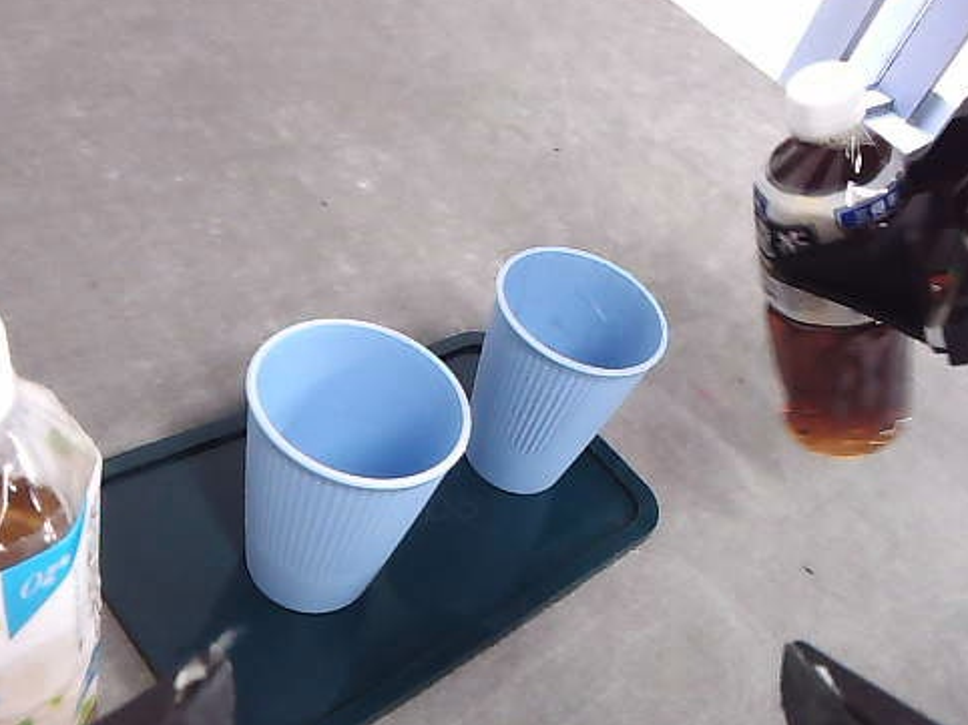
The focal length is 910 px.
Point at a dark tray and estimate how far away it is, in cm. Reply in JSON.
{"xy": [487, 555], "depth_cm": 44.7}
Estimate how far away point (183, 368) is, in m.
0.462
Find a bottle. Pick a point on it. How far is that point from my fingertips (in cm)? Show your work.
Where the fingertips would meet: at (516, 674), depth ≈ 12.3 cm
Bottle: at (826, 183), depth ≈ 41.1 cm
Forward = object depth − fingertip depth = 41.1 − 12.3 = 28.8 cm
Right of the fingertips ≈ 14.1 cm
Down from the fingertips ≈ -15.2 cm
Total distance = √(forward² + right² + down²) = √(28.8² + 14.1² + (-15.2)²) = 35.5 cm
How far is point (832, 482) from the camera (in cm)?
57.7
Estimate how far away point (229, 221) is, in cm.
54.3
